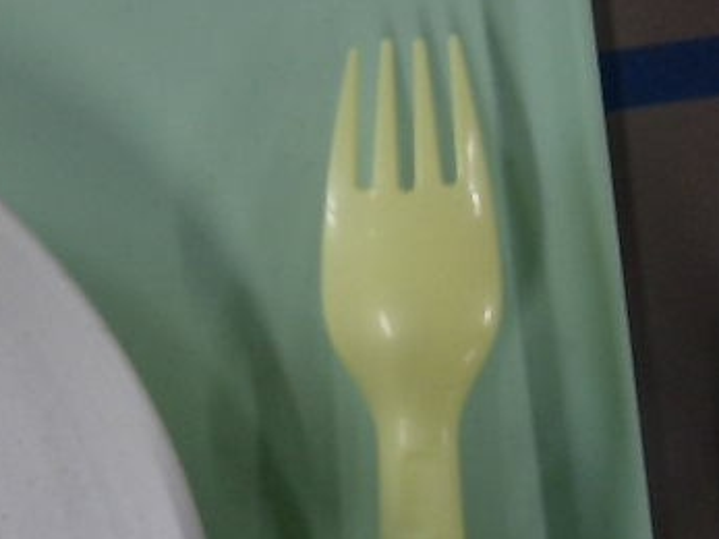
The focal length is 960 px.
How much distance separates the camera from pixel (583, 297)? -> 6.3 in.
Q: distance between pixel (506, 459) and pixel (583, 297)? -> 1.2 in.
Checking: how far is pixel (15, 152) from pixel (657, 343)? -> 4.5 in.
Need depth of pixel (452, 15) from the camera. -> 6.5 in.
